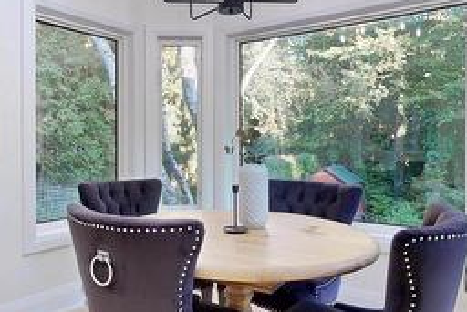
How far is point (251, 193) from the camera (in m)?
1.968
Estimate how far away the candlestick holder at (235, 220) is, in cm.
193.4
